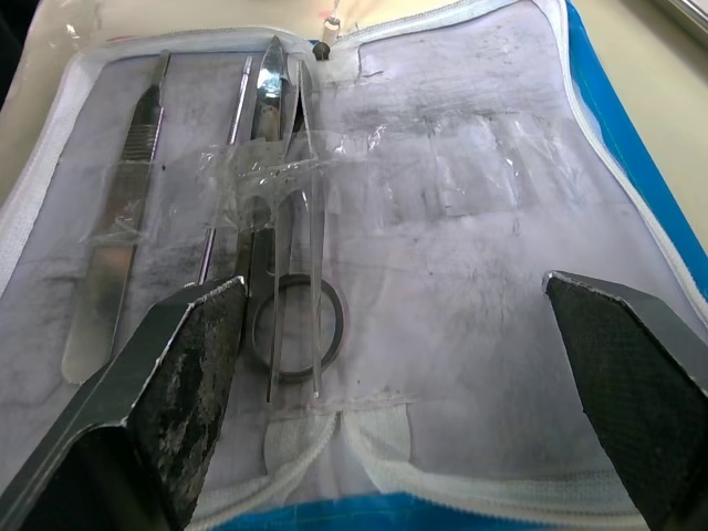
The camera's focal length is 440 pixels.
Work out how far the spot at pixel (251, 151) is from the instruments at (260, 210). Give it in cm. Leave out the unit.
2.3
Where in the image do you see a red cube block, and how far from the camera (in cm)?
not in this picture
